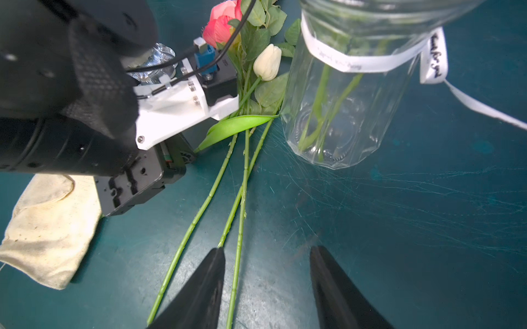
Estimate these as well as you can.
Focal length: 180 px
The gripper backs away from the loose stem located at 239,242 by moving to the right.
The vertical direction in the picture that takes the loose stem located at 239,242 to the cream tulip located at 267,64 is up.
